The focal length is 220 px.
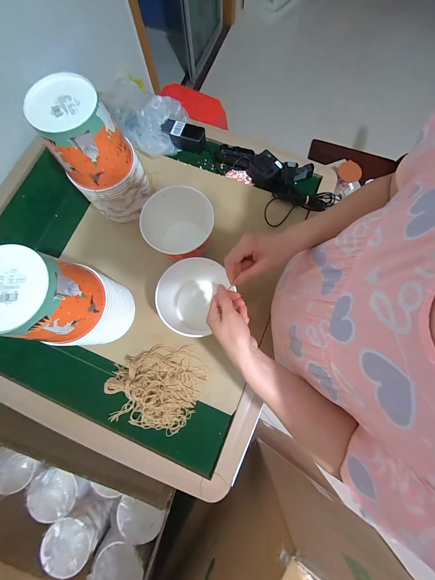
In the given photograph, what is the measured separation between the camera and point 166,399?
492mm

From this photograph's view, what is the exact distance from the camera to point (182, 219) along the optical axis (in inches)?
23.42

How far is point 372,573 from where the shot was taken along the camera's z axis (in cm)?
42.9

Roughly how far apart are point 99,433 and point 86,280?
14.59 inches

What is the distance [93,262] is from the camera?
615 millimetres

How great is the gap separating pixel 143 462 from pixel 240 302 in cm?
45.2

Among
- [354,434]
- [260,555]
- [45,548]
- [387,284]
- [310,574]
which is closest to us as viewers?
[387,284]

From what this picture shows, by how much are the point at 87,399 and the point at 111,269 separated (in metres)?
0.333

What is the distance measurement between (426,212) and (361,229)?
6.7 centimetres

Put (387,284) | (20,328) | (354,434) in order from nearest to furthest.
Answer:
1. (387,284)
2. (354,434)
3. (20,328)

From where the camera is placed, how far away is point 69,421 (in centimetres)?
52.2

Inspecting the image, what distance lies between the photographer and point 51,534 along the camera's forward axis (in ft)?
2.406

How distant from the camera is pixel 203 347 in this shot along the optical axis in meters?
0.558

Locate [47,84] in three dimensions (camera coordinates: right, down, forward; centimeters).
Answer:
(-30.5, -36.9, 39.6)

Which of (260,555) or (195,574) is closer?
(260,555)

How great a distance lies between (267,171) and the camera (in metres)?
0.620

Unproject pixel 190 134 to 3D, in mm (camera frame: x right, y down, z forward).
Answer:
(-81, -463, 655)

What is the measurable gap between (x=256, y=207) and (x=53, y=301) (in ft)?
1.813

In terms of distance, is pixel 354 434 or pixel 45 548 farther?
pixel 45 548

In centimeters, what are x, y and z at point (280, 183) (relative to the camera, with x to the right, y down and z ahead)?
(17.7, -29.9, 62.0)

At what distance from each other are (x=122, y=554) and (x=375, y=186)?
1239mm

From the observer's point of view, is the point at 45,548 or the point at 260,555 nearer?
the point at 260,555

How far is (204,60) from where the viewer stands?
2.045m
